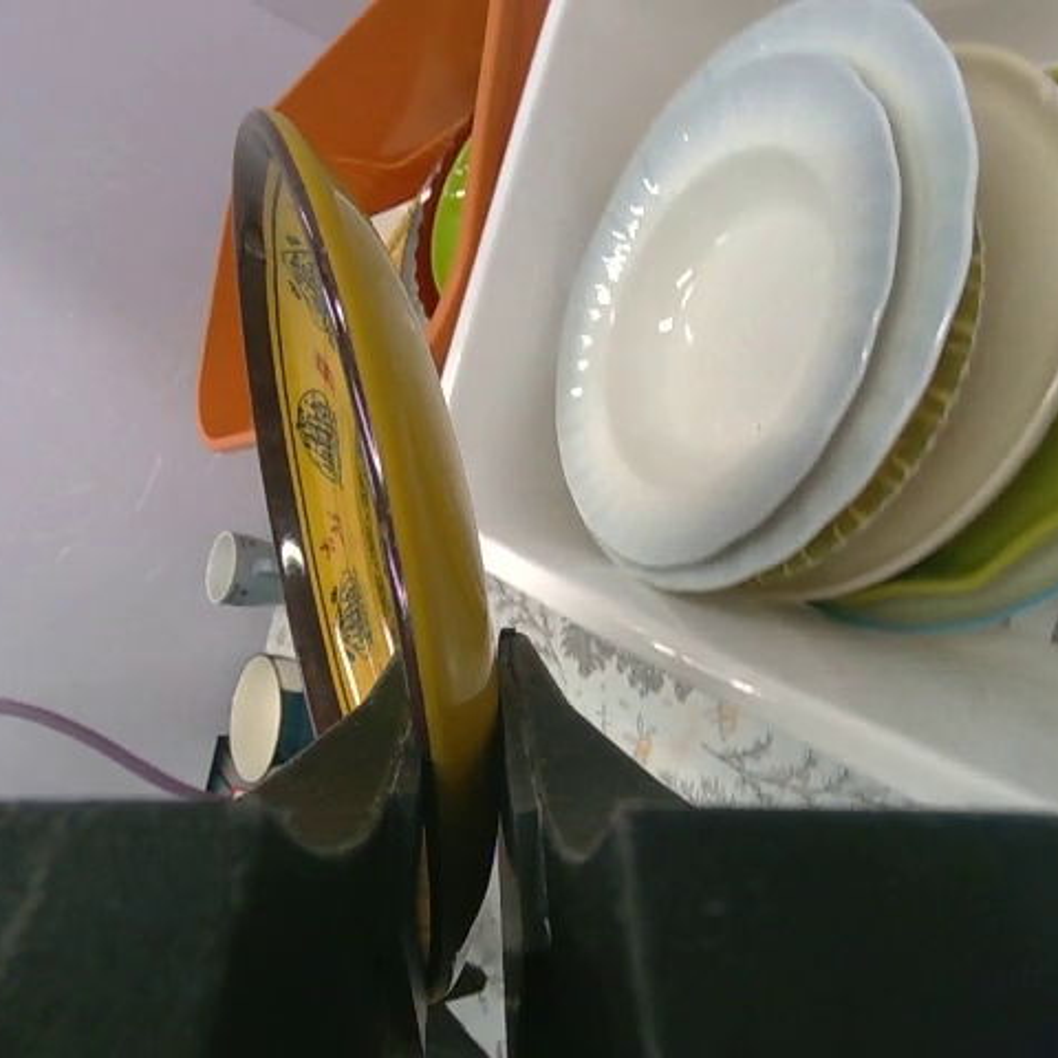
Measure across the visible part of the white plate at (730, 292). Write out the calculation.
Actual size ≈ 17.8 cm
Edges: (647, 563), (802, 57)
Size in the image = √((802 − 647)² + (563 − 57)²) = 529 px
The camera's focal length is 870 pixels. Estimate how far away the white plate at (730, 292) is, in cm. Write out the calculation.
Depth = focal length × actual size ÷ size in the image = 870 × 17.8 ÷ 529 = 29.3 cm
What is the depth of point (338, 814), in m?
0.073
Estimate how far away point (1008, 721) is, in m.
0.251
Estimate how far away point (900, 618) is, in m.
0.305
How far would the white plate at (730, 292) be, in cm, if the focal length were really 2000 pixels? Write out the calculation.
Depth = focal length × actual size ÷ size in the image = 2000 × 17.8 ÷ 529 = 67.3 cm
